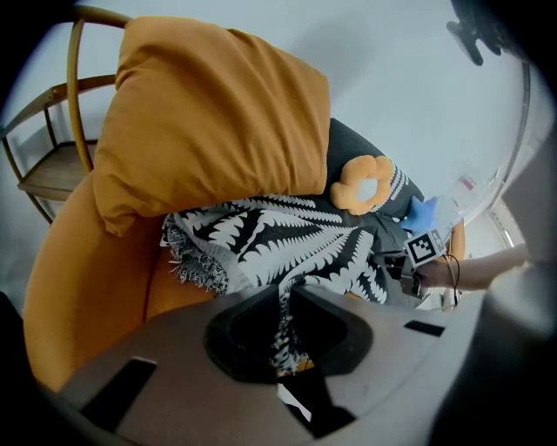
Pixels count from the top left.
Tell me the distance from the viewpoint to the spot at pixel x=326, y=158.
About 41.8 cm from the camera.
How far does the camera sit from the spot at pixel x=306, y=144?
The depth is 25.9 cm.
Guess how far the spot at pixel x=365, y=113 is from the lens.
Depth: 35.3 cm.
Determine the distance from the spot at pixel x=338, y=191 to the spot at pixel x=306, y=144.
27.8 cm
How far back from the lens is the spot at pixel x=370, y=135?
That's 42.0 cm.
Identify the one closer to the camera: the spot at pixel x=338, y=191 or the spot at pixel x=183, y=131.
The closer one is the spot at pixel x=183, y=131.
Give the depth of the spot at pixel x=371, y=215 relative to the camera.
The depth is 63.5 cm.
